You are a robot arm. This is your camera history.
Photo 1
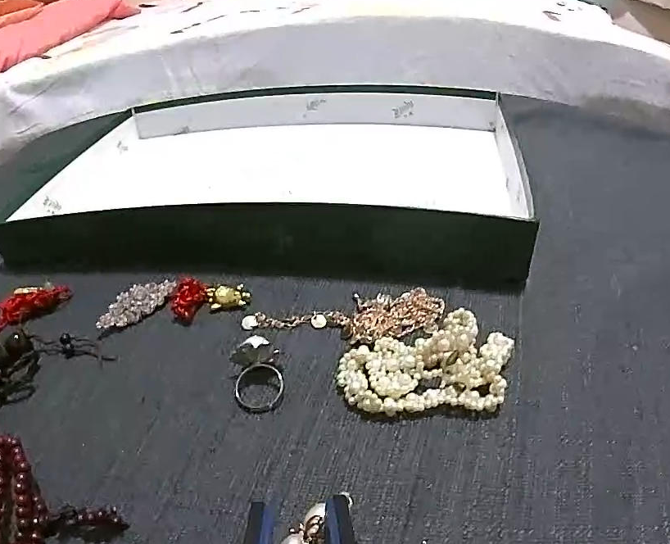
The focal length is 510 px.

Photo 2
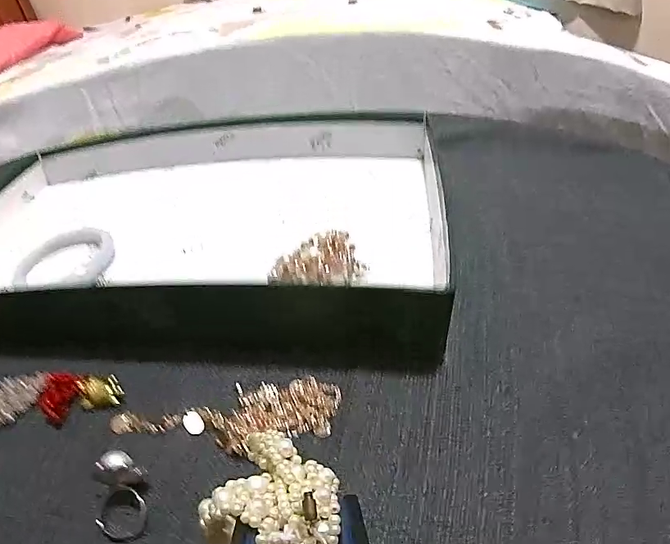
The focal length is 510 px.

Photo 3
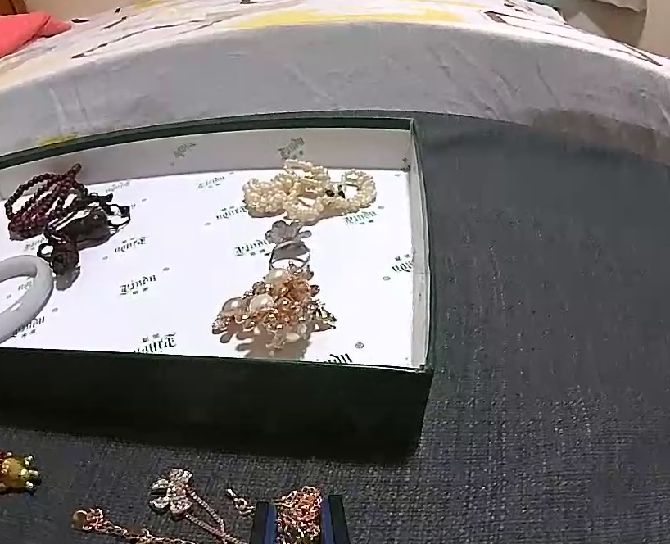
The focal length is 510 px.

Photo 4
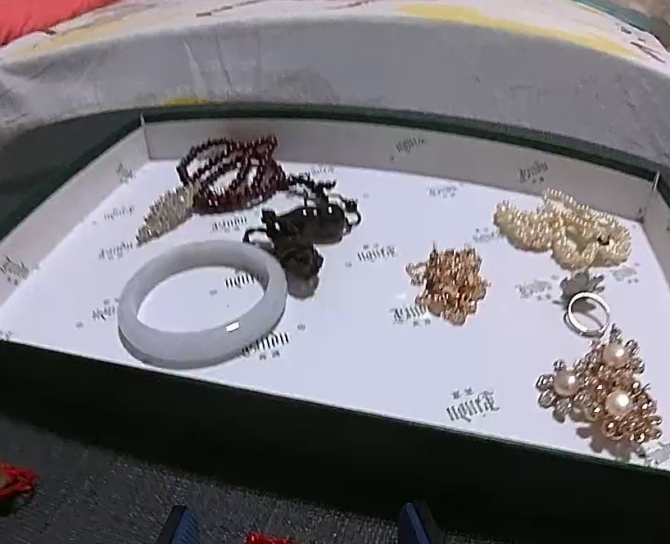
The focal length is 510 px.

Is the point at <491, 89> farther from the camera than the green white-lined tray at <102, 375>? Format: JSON {"estimate": true}
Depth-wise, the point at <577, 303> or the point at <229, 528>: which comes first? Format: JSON {"estimate": "point at <229, 528>"}
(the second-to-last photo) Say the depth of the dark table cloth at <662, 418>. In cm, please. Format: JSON {"estimate_cm": 15.8}
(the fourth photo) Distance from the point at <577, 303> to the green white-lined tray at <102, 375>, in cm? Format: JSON {"estimate_cm": 18.8}
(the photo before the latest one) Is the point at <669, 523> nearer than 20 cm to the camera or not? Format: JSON {"estimate": true}
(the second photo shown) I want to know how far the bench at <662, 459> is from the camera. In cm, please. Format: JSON {"estimate_cm": 15.2}
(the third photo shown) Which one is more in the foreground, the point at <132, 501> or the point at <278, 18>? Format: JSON {"estimate": "point at <132, 501>"}
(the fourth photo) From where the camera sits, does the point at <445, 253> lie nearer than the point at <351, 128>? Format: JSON {"estimate": true}
